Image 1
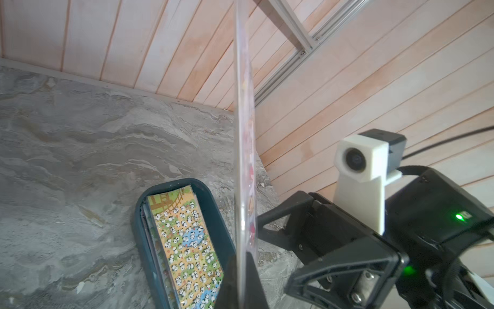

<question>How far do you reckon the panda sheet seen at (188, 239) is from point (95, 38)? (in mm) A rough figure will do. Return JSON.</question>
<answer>{"value_mm": 426}</answer>
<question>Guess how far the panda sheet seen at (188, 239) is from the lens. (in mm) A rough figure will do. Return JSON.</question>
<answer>{"value_mm": 340}</answer>
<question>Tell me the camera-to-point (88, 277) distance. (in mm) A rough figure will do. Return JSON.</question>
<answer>{"value_mm": 249}</answer>
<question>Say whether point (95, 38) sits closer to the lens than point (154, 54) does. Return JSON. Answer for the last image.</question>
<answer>{"value": true}</answer>
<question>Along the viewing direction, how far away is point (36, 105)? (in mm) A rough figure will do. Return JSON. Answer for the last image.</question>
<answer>{"value_mm": 304}</answer>
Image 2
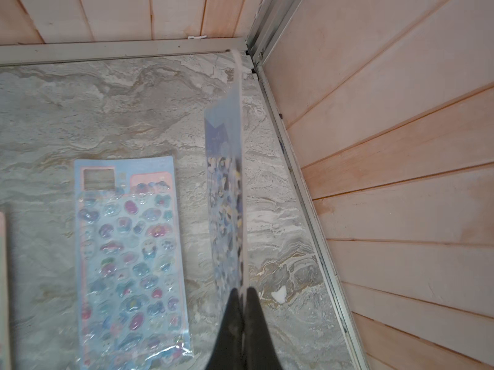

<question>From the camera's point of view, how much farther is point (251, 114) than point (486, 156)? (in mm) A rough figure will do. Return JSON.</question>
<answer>{"value_mm": 127}</answer>
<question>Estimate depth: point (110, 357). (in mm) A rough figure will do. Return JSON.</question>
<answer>{"value_mm": 191}</answer>
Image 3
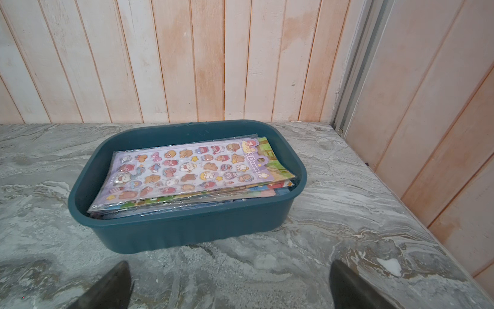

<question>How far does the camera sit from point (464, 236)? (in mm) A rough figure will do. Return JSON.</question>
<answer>{"value_mm": 275}</answer>
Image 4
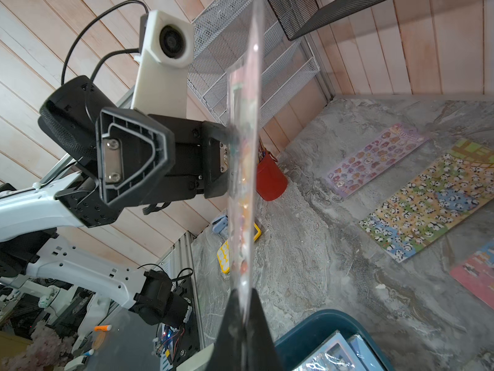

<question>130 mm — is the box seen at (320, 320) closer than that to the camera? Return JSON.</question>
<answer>{"value": false}</answer>
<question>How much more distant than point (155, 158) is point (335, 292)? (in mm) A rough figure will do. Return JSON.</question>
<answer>{"value_mm": 228}</answer>
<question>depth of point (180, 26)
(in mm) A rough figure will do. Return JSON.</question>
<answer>{"value_mm": 162}</answer>
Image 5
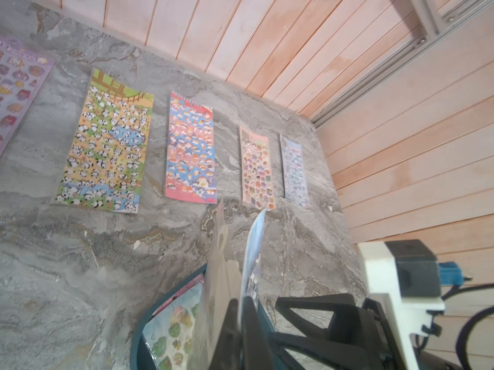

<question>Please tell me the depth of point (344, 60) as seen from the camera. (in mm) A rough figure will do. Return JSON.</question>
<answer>{"value_mm": 614}</answer>
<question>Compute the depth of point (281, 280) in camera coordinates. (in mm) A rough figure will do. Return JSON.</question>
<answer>{"value_mm": 418}</answer>
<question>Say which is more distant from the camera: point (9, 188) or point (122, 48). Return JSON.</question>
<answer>{"value": "point (122, 48)"}</answer>
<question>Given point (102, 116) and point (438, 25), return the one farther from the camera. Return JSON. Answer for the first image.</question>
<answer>{"value": "point (438, 25)"}</answer>
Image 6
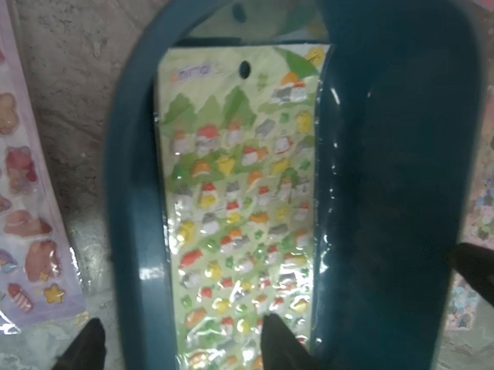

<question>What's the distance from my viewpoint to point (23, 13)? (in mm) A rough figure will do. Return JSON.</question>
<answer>{"value_mm": 89}</answer>
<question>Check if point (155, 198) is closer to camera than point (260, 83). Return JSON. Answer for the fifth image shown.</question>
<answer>{"value": true}</answer>
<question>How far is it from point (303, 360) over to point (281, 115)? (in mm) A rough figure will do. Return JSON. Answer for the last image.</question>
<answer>{"value_mm": 111}</answer>
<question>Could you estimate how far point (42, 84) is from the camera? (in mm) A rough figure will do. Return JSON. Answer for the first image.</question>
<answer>{"value_mm": 325}</answer>
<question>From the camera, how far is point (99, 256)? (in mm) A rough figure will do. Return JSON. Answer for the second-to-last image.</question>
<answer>{"value_mm": 257}</answer>
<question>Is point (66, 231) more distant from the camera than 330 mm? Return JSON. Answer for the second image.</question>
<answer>{"value": false}</answer>
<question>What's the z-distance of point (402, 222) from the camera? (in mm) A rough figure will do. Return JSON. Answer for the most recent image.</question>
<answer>{"value_mm": 175}</answer>
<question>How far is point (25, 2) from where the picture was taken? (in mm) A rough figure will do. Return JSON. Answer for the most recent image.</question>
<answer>{"value_mm": 89}</answer>
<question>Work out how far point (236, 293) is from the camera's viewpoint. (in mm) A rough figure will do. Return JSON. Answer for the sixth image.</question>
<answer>{"value_mm": 179}</answer>
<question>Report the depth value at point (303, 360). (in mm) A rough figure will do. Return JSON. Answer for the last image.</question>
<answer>{"value_mm": 79}</answer>
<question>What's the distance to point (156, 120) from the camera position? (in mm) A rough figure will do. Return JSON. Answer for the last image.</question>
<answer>{"value_mm": 123}</answer>
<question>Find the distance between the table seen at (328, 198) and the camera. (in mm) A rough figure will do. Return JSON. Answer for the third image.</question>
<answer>{"value_mm": 298}</answer>
